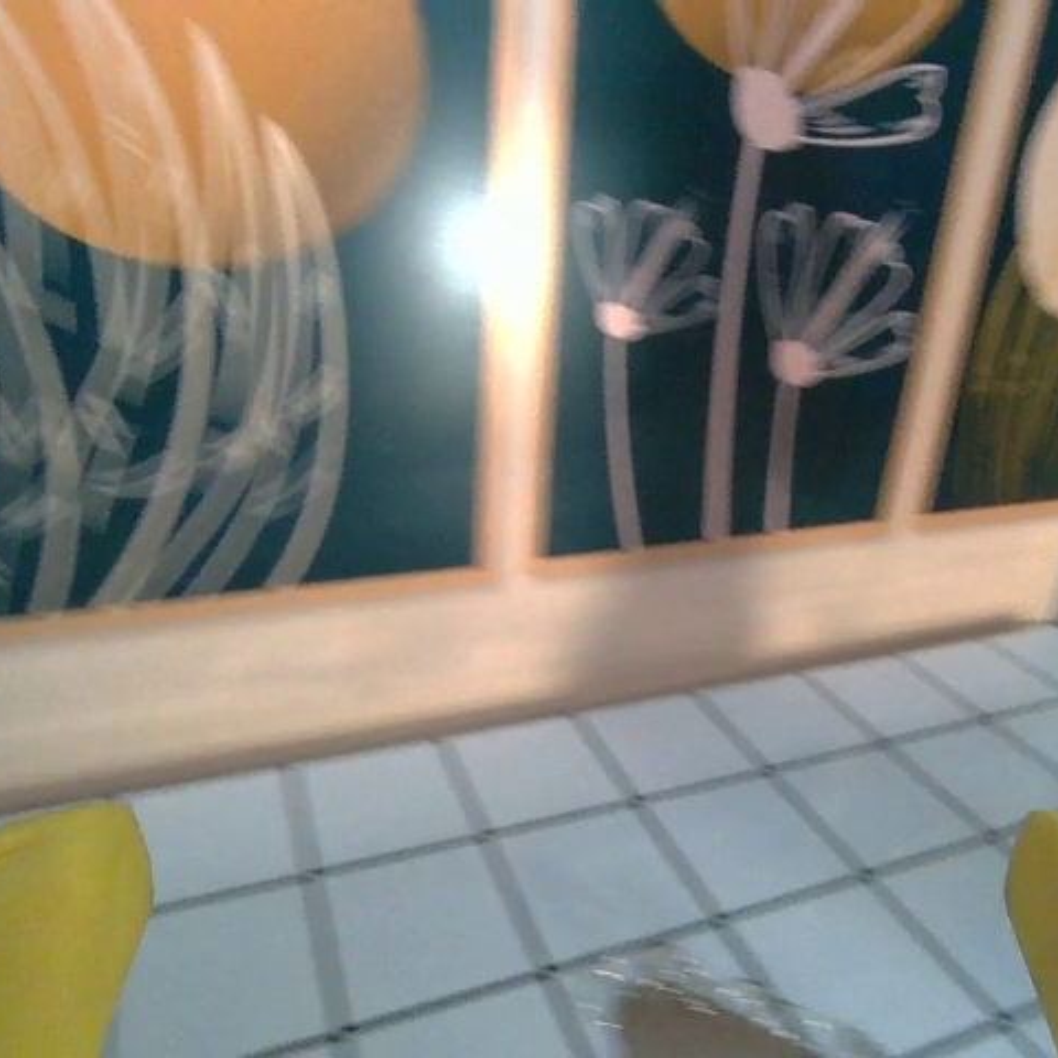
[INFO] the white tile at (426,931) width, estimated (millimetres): 86
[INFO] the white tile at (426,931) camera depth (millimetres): 448
